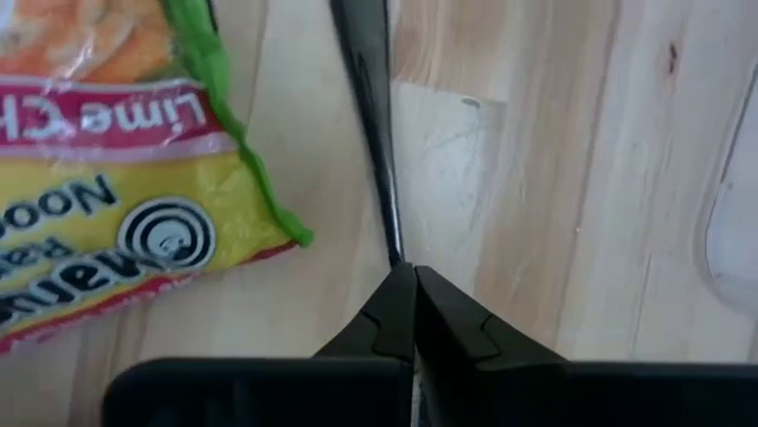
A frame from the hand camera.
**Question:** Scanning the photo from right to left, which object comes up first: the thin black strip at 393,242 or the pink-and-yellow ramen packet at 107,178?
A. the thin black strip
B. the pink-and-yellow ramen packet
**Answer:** A. the thin black strip

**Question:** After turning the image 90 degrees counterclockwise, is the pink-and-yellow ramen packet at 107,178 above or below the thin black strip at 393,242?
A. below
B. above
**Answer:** A. below

